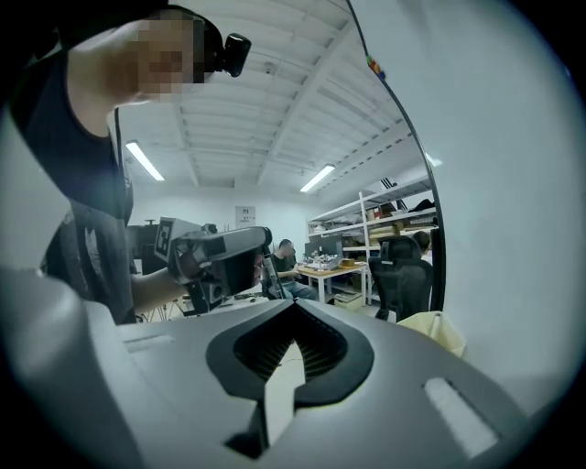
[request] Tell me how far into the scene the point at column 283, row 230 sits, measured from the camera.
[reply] It's 323.6 centimetres away.
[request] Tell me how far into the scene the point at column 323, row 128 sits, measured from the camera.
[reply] It's 170.7 centimetres away.
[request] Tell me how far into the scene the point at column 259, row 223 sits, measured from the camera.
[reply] It's 300.4 centimetres away.
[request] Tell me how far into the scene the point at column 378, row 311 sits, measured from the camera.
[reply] It's 90.6 centimetres away.
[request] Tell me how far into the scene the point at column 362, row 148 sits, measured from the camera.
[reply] It's 207.9 centimetres away.
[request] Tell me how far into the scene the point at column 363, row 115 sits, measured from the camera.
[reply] It's 141.8 centimetres away.
